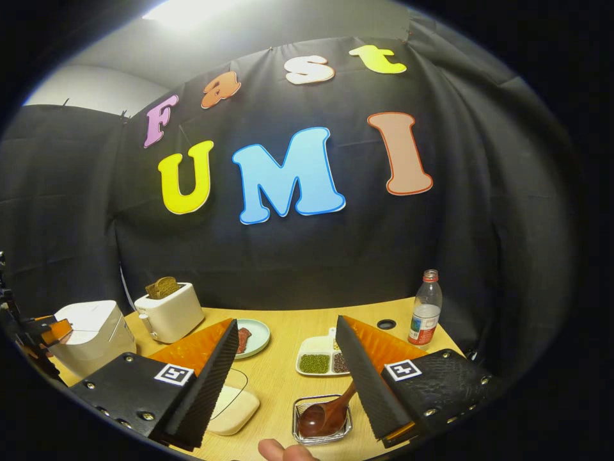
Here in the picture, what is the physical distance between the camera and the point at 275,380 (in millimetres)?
321

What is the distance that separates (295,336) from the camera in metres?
0.493

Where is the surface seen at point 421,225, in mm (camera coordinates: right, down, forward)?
(336, -17, 535)

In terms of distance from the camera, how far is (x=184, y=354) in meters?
0.077

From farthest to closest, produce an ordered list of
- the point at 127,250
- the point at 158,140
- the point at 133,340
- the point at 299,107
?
the point at 127,250 > the point at 158,140 > the point at 299,107 > the point at 133,340

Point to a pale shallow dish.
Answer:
(237, 404)

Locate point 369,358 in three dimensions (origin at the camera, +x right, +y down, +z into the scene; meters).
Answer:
(0.036, 0.075, 0.085)

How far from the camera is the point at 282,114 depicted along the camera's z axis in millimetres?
584

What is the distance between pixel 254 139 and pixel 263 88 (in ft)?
0.892

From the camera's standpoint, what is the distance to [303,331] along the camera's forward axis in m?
0.509

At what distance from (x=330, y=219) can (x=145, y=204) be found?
816 millimetres

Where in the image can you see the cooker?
(93, 333)

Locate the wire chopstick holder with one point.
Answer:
(300, 428)

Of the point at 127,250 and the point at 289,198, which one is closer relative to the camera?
the point at 289,198

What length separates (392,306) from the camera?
21.83 inches

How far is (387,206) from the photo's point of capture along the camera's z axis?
54.6 cm

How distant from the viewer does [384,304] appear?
0.576 meters

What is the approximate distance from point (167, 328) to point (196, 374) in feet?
1.803

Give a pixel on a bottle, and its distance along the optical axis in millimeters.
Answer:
[425, 308], 316 millimeters

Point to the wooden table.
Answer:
[282,378]

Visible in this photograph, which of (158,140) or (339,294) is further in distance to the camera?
(158,140)

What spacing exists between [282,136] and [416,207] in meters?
0.474
